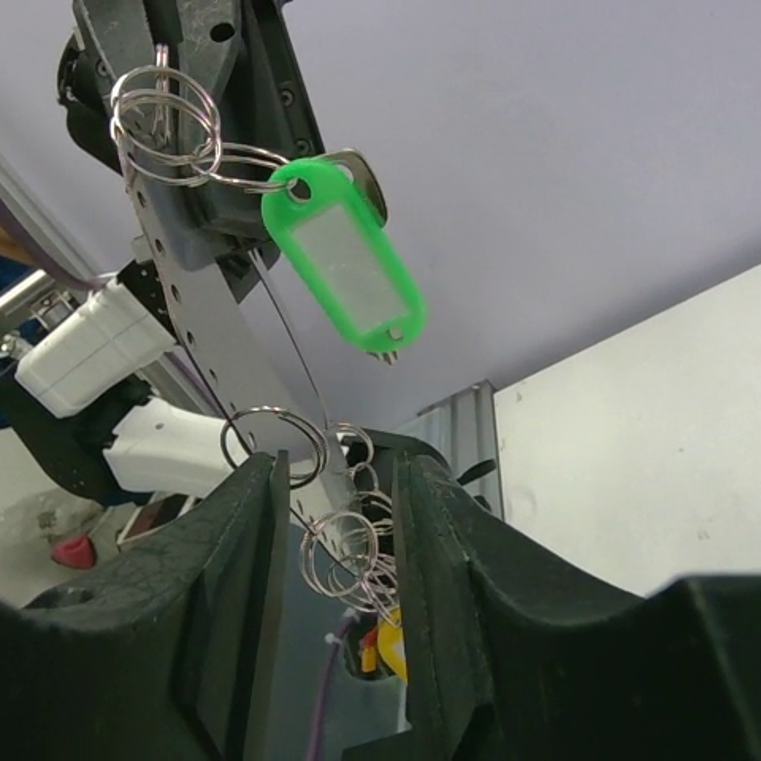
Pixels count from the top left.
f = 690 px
### How big is the green tag along its longest side?
0.046 meters

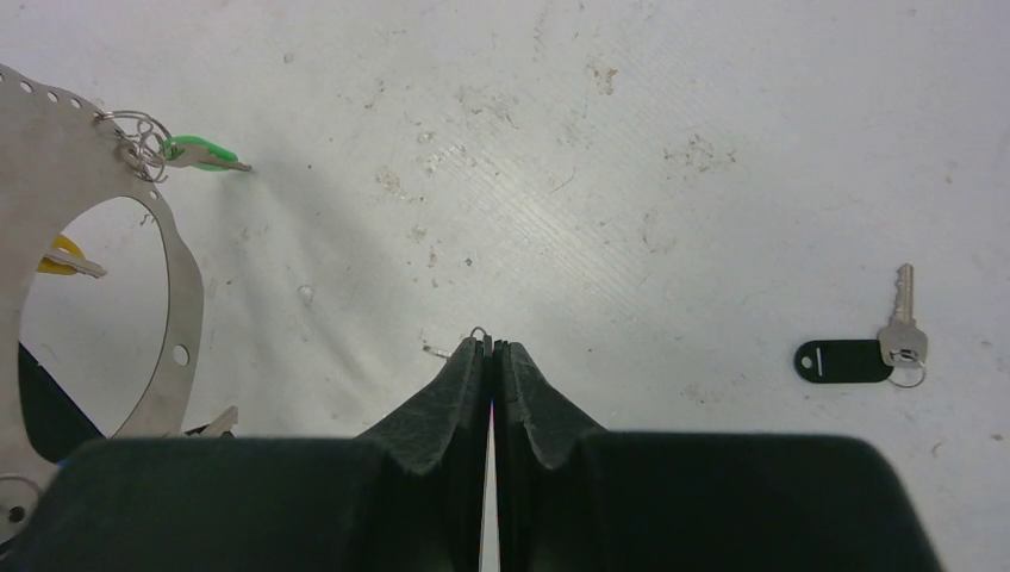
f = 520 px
### How big is the black-tagged key near (829, 360) along its longest side?
0.043 meters

